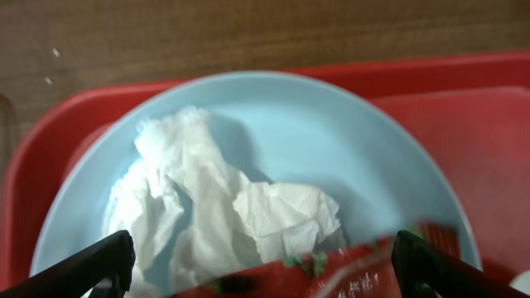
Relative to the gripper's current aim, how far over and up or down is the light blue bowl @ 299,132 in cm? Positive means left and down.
-1.9, -1.8
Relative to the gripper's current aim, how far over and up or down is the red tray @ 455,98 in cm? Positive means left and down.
-10.6, -3.3
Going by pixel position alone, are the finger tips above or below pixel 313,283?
above
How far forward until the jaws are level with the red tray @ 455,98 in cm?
7.4
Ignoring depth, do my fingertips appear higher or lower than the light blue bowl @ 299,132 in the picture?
lower
